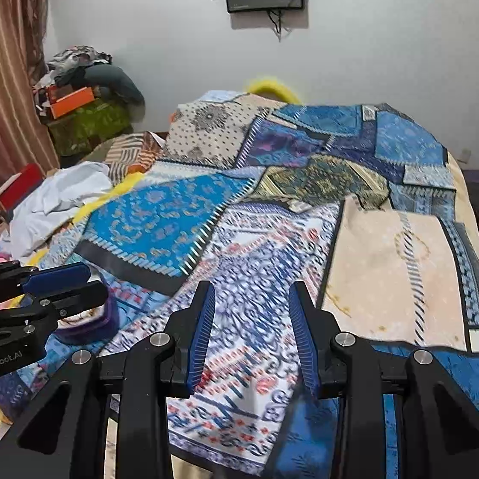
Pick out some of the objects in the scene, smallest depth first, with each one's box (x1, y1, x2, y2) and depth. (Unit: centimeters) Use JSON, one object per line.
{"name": "purple round container", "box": [54, 272, 119, 345], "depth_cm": 24.0}
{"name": "orange box", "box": [51, 87, 95, 119], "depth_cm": 121.8}
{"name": "yellow round cushion", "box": [245, 78, 302, 104], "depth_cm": 134.9}

